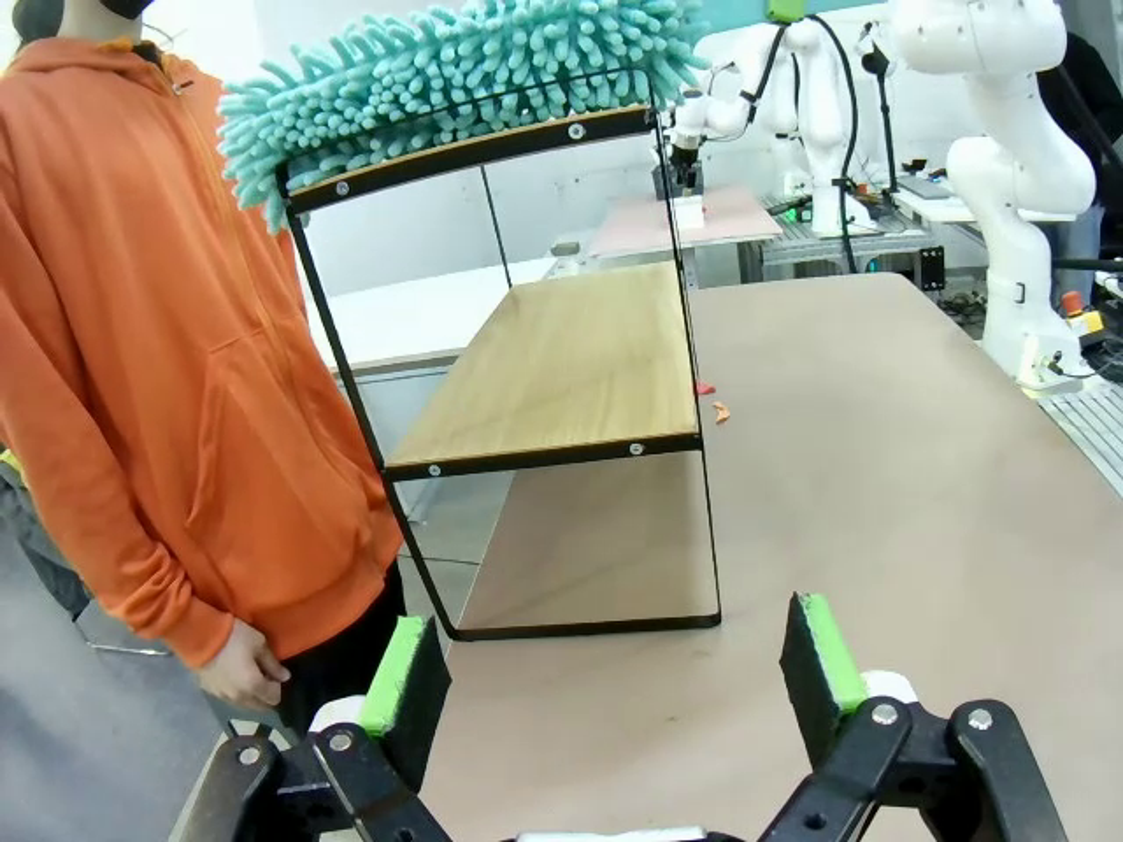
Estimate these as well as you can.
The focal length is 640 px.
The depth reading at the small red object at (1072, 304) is 0.872 meters.
